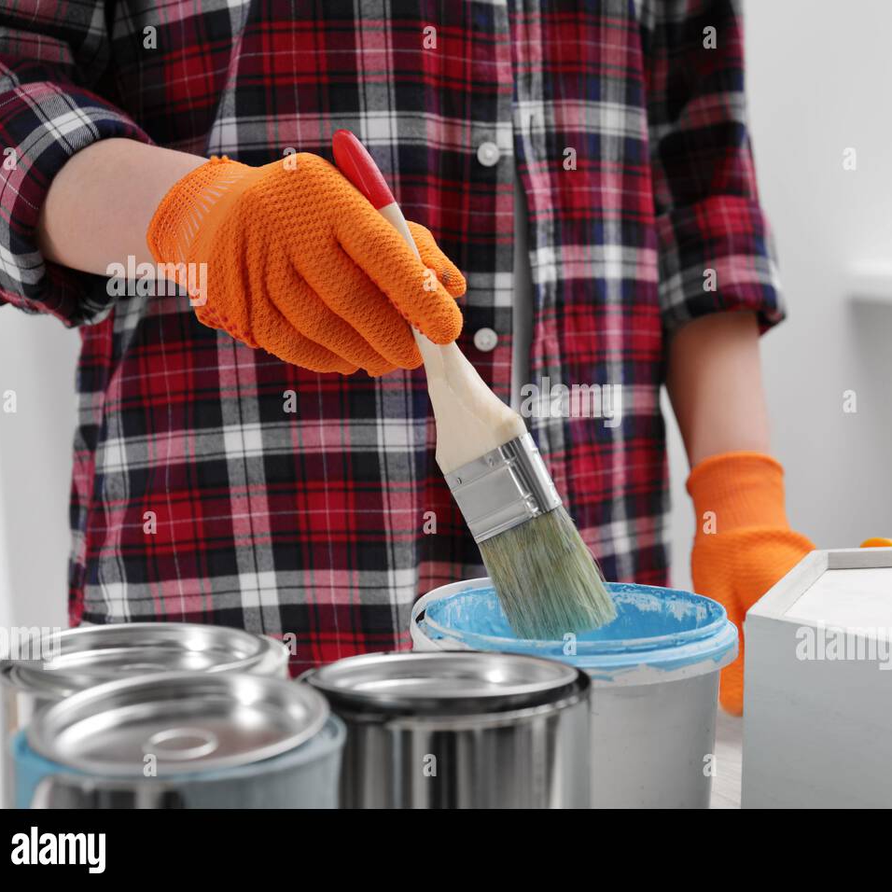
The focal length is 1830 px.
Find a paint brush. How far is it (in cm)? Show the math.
Location: (496, 472)
Opposite edges: (340, 130), (572, 633)
Size in the image = √((572 - 340)² + (633 - 130)²) = 554 px
True size ≈ 22.8 cm
Distance = focal length · true size / size in the image = 1830 · 22.8 / 554 = 75.3 cm
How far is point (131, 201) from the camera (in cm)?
90.4
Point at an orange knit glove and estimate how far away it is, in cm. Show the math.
Location: (303, 265)
Opposite edges: (160, 204), (458, 330)
Size in the image = √((458 - 160)² + (330 - 204)²) = 324 px
True size ≈ 14.4 cm
Distance = focal length · true size / size in the image = 1830 · 14.4 / 324 = 81.3 cm
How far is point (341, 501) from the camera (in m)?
1.067
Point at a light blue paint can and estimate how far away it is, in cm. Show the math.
Location: (183, 746)
Opposite edges: (11, 754), (343, 739)
Size in the image = √((343 - 11)² + (754 - 739)²) = 332 px
True size ≈ 9.6 cm
Distance = focal length · true size / size in the image = 1830 · 9.6 / 332 = 52.9 cm
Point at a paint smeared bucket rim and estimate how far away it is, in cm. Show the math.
Location: (598, 652)
Opposite edges: (411, 622), (736, 645)
Size in the image = √((736 - 411)² + (645 - 622)²) = 326 px
True size ≈ 12.1 cm
Distance = focal length · true size / size in the image = 1830 · 12.1 / 326 = 67.9 cm
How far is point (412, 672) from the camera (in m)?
0.595
